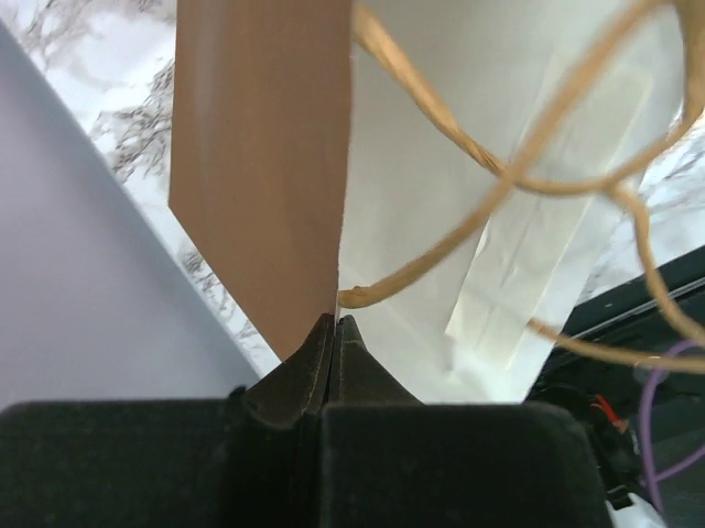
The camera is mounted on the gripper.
Camera-to-point at x=68, y=101 range?
From the viewpoint of this photo, the point at x=68, y=101 is 0.42 metres away.

distance camera the point at x=85, y=161
Seen from the camera, the point at x=85, y=161 lies at a depth of 0.44 metres.

What is the depth value of the point at x=684, y=382?
The camera sees the point at x=684, y=382 at a depth of 0.39 metres.

So how far away from us is the point at x=46, y=80 in this picture?
The distance from the camera to the point at x=46, y=80 comes out to 0.42 metres.

How far off is the point at x=162, y=66 from whoever took this picture?
The point at x=162, y=66 is at a depth of 0.39 metres.

The point at x=605, y=347 is how far from the camera?
The point at x=605, y=347 has a depth from the camera of 0.40 metres.

